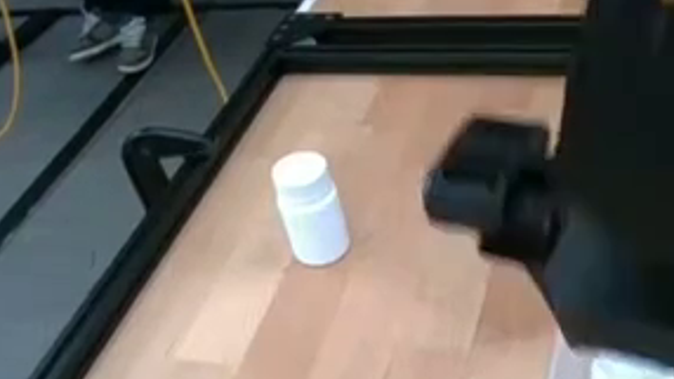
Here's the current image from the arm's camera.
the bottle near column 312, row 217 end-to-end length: 7.9 cm
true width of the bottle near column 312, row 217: 4.0 cm
